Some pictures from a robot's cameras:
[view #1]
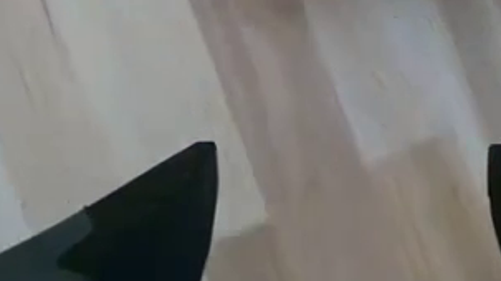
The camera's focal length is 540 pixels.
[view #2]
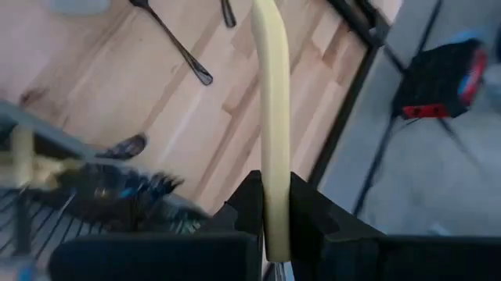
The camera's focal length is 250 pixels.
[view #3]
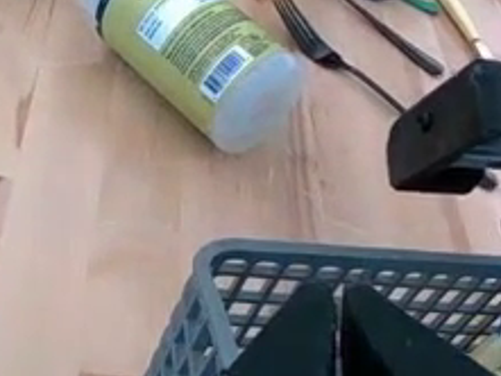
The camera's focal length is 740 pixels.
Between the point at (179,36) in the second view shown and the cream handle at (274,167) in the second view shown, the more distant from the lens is the point at (179,36) in the second view shown.
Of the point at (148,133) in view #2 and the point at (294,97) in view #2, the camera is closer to the point at (148,133) in view #2.
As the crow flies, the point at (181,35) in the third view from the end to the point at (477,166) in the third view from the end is 13.4 centimeters.
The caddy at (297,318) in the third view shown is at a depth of 9.0 centimeters.
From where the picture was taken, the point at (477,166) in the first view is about 22.2 centimeters away.
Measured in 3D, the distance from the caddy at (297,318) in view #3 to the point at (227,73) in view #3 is 31.9 centimeters.
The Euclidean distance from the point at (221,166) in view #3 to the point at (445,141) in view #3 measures 25.2 centimeters.
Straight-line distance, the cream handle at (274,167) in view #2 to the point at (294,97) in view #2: 42.2 centimeters.
